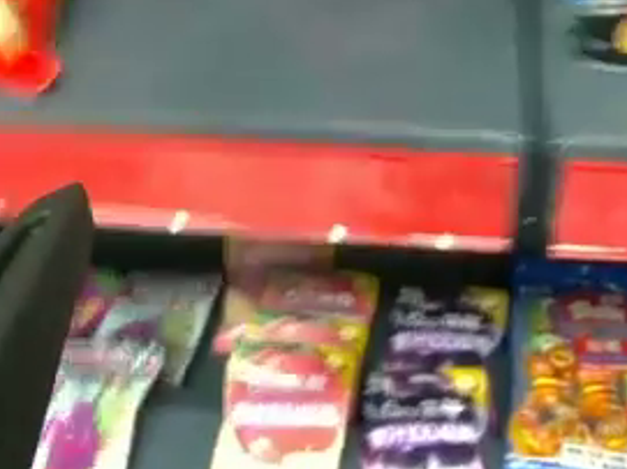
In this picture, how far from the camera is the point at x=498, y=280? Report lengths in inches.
Looks like 30.1 inches.
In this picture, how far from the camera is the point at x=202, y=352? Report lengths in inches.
Looks like 29.8 inches.
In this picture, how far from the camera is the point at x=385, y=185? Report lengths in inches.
Looks like 12.4 inches.
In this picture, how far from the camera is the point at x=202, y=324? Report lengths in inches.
Looks like 29.9 inches.
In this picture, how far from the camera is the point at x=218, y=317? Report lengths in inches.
Looks like 30.7 inches.
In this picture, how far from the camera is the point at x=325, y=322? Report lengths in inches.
Looks like 28.8 inches.
